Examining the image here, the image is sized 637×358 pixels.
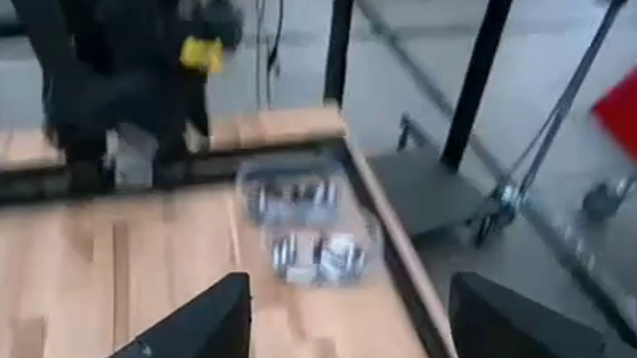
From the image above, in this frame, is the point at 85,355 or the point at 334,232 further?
the point at 334,232

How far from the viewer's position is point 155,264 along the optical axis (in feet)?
2.069

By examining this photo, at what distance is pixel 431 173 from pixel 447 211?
193mm

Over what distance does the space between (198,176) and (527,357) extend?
70.3cm

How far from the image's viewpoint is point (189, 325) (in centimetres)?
7.7

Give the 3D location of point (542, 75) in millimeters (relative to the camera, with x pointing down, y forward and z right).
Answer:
(-512, 2638, 1117)

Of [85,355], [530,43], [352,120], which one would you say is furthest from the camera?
[530,43]

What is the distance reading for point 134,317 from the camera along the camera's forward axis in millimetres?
568

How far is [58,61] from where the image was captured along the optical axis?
58.0 cm

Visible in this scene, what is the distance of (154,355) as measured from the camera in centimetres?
6.6

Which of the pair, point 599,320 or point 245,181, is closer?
point 245,181

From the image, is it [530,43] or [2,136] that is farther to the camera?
[530,43]

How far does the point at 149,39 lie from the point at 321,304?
0.341 meters

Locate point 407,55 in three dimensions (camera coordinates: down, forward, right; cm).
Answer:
(-66.0, 282.5, 47.7)

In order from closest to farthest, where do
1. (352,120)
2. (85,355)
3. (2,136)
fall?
(85,355) < (2,136) < (352,120)

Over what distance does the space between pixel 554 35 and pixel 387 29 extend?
0.962 meters

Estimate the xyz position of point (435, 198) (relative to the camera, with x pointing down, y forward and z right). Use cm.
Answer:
(6.7, 171.6, 38.2)

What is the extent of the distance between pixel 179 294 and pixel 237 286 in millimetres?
536

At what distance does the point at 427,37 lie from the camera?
10.054 ft

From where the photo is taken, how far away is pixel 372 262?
65.1 cm

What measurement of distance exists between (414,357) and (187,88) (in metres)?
0.367

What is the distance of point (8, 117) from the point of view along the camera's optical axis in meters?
2.064

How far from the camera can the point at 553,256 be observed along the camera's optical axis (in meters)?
1.712
